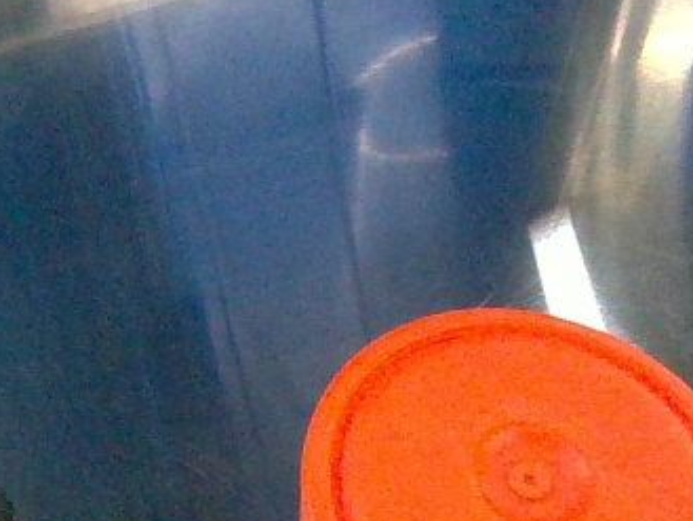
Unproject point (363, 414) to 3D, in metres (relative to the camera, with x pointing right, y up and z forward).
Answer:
(0.002, -0.016, 0.089)

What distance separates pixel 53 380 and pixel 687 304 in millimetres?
165

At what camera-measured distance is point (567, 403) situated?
9.1 cm

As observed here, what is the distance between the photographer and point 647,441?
0.09 metres

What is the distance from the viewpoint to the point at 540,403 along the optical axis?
0.299 feet

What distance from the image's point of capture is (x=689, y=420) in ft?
0.30

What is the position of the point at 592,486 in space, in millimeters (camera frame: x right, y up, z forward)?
(25, -23, 85)

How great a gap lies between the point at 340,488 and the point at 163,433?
112 mm

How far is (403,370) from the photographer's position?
93 millimetres

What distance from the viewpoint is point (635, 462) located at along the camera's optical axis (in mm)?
87

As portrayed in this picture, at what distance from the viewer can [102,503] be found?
0.564 ft

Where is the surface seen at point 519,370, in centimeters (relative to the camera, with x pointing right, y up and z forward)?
(1.9, -1.2, 9.4)

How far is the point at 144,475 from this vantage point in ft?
0.58

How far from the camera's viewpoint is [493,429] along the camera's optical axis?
0.290 feet

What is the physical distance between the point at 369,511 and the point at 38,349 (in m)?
0.15
